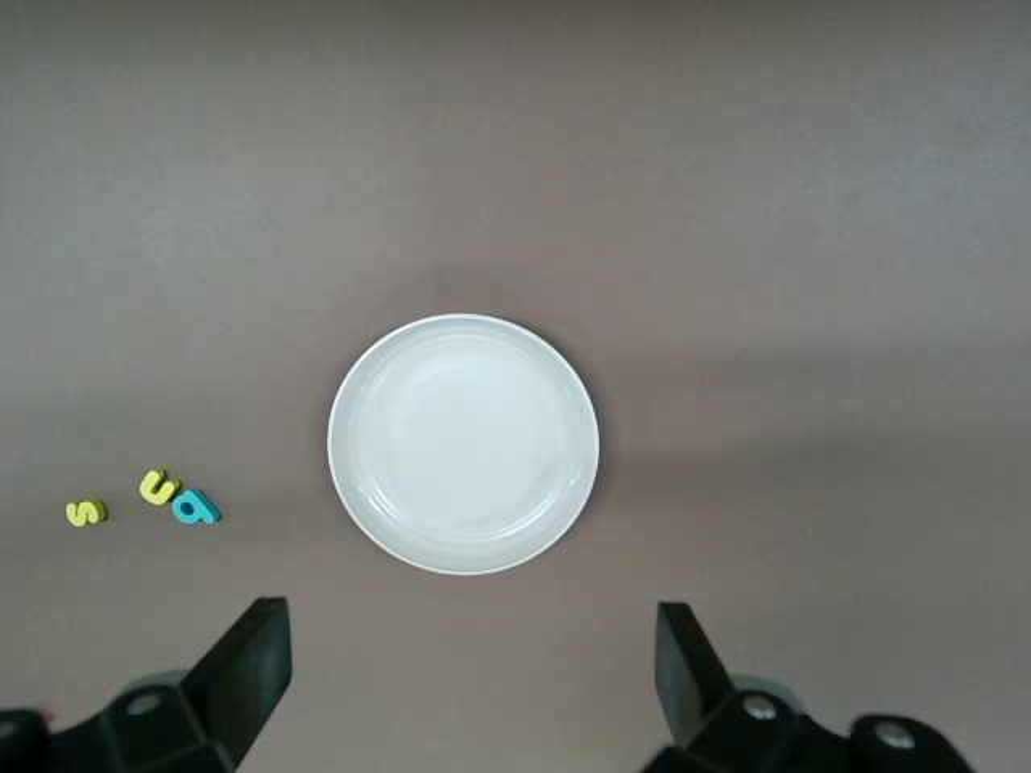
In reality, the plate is 0.199 metres wide.
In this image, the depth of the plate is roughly 0.476 metres.
